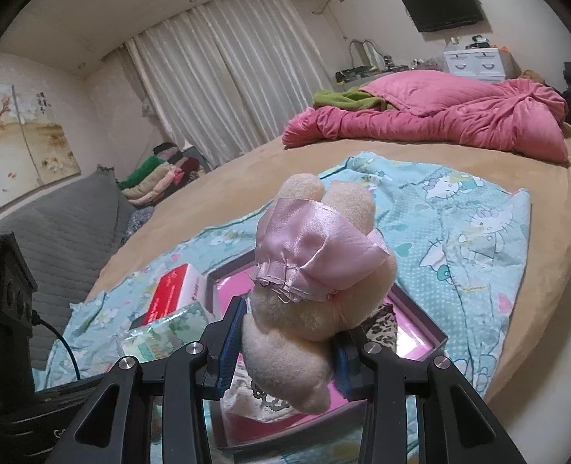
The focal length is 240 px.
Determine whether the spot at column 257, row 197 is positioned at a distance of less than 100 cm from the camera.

Yes.

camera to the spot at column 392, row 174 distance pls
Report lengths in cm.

47.2 cm.

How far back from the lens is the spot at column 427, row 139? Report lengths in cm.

56.6 cm.

